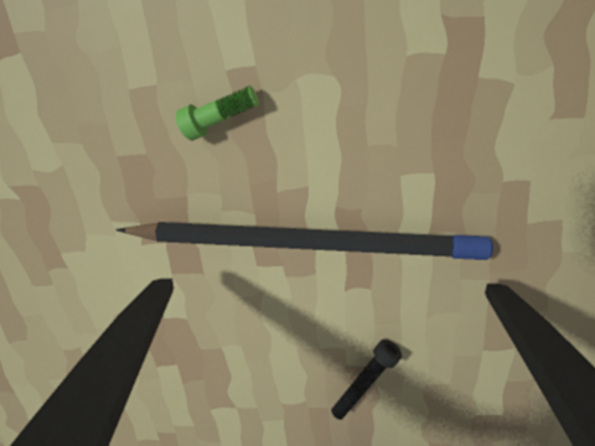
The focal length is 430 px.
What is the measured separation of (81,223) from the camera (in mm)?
146

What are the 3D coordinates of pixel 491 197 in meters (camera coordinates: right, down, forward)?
(0.058, -0.008, 0.127)

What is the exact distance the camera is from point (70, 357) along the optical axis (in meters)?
0.17

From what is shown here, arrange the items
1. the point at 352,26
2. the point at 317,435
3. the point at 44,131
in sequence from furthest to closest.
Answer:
the point at 317,435 → the point at 44,131 → the point at 352,26

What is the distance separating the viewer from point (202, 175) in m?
0.13

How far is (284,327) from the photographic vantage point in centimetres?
15.7

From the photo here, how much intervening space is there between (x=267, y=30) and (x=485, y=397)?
148mm

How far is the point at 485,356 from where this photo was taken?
153 millimetres

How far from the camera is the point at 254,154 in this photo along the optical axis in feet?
0.42

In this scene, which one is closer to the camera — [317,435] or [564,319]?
[564,319]

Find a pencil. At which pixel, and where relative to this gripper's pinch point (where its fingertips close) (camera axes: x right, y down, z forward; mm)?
(317, 239), offset (-4, -14, 1)

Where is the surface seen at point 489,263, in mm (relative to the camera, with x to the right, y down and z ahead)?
(61, 13, 137)

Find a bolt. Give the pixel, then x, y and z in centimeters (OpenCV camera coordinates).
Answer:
(367,376), at (2.5, 5.4, 15.4)

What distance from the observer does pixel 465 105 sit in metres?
0.12

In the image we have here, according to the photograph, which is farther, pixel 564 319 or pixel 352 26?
pixel 564 319

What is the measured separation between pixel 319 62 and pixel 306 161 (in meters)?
0.03

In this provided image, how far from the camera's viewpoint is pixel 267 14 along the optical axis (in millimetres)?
112

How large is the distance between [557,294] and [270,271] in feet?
0.31
